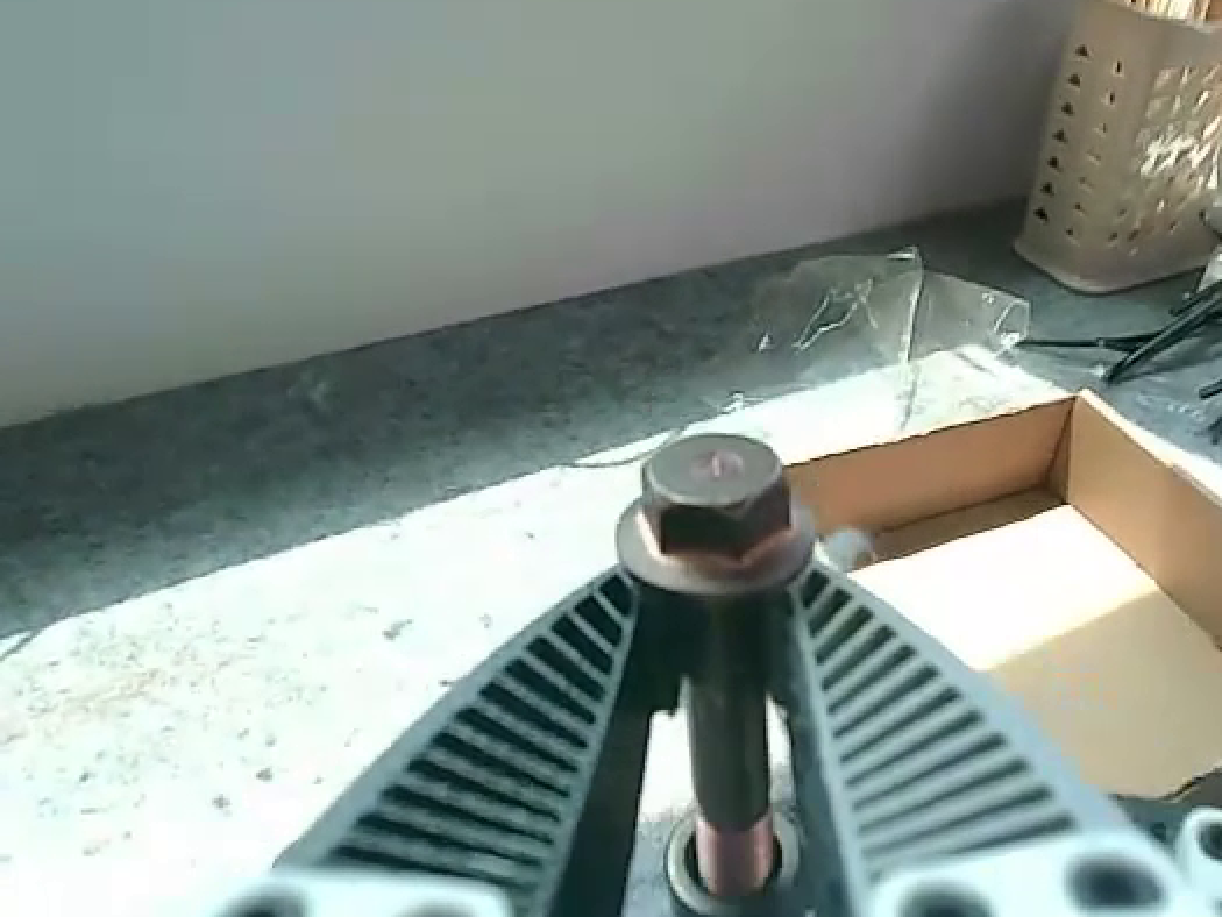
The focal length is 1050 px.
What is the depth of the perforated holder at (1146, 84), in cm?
54.8
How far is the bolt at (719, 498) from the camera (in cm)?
11.4
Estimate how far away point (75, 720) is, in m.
0.314
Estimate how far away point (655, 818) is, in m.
0.288
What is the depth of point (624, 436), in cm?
45.0
